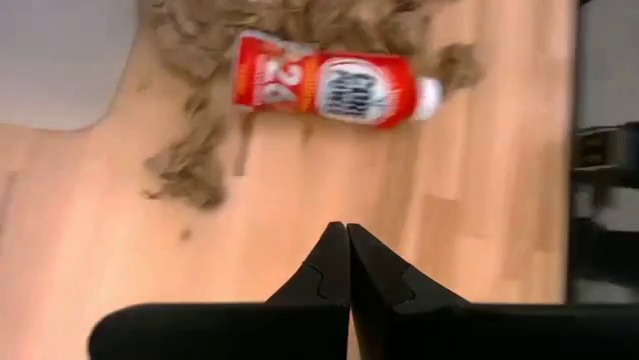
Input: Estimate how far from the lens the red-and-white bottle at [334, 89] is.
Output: approximately 272 mm
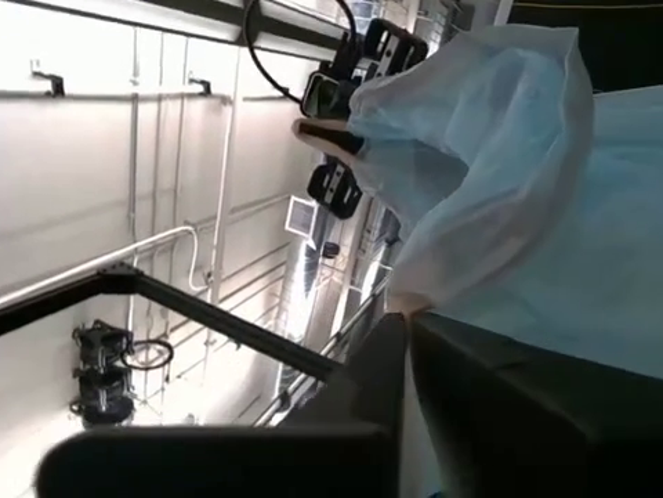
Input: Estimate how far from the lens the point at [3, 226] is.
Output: approximately 2183 mm
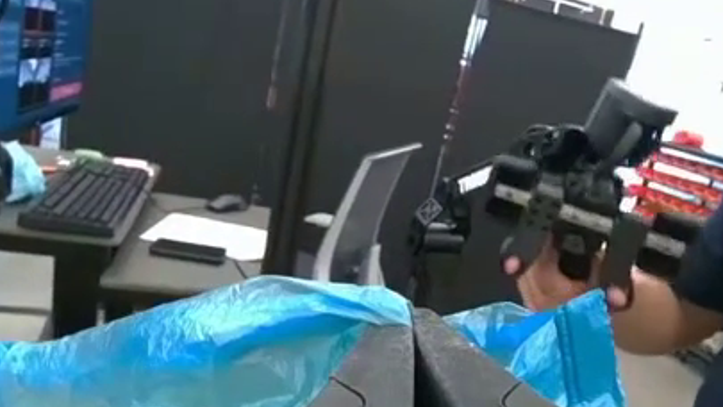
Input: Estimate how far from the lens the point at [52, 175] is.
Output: approximately 1217 mm
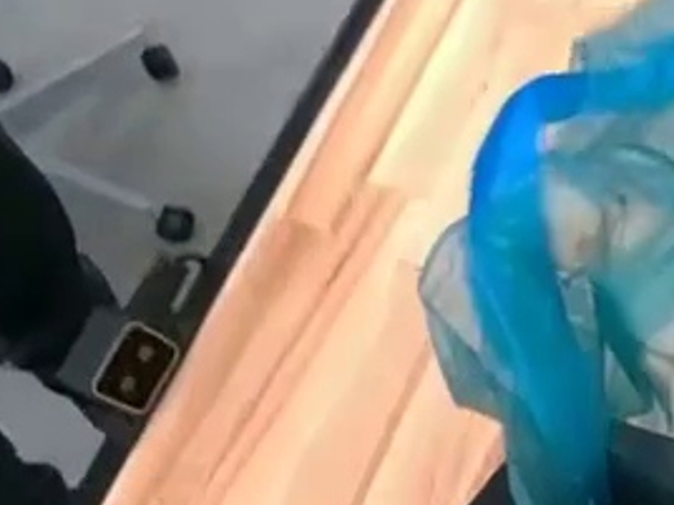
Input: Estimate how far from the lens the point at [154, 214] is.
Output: approximately 1521 mm
